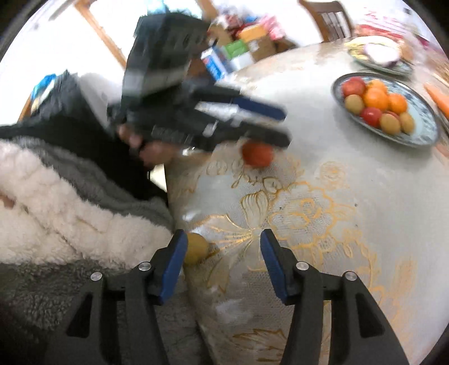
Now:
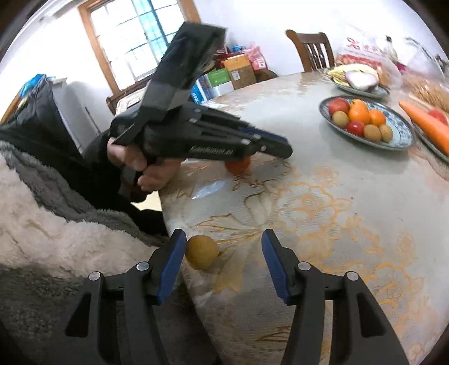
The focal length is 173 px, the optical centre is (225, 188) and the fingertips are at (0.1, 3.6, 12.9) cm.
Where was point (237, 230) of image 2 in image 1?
[231, 231]
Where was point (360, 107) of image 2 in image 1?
[378, 90]
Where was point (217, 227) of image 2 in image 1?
[212, 226]
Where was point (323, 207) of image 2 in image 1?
[321, 213]
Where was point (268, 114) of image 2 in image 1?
[278, 93]
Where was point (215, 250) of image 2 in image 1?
[207, 250]
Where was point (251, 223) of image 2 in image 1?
[244, 225]
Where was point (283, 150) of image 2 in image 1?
[276, 140]
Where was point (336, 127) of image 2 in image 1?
[349, 113]
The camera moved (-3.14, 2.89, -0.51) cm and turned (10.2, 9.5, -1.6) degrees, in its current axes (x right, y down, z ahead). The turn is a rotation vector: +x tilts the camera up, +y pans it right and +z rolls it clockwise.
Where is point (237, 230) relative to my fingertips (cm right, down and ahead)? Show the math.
Match in image 1: (231, 231)
Lens distortion: small
With the camera's turn undone = (231, 231) rotated by (-10.2, -9.5, 1.6) degrees = (200, 266)
Shift in x = 200 - 237 = -37 px
Pixels from centre = 200 - 225 = -25 px
Depth = (focal length · move right - pixels from centre · move ahead) / shift = (173 · (-3.14) - (-25) · (-0.51)) / (-37) = (-543.22 - 12.75) / (-37) = -555.97 / (-37) = 15.0 cm
Right of the camera = (x - centre x) · depth / focal length = (237 - 225) · 15.0 / 173 = 1.0 cm
Down from the camera = (y - centre y) · depth / focal length = (230 - 188) · 15.0 / 173 = 3.6 cm
From the fingertips = (right, down, depth) - fingertips = (1.0, 3.6, 15.0) - (0.1, 3.6, 12.9) = (0.9, 0.0, 2.1) cm
Between the fingers? no
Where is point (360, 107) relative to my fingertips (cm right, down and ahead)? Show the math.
Match in image 1: (378, 90)
Lens distortion: too large to triangulate
Depth ≈ 16.9 cm
Right of the camera ≈ 19.3 cm
Down from the camera ≈ -11.6 cm
From the fingertips = (right, down, depth) - fingertips = (19.3, -11.6, 16.9) - (0.1, 3.6, 12.9) = (19.2, -15.2, 4.0) cm
Between the fingers? no
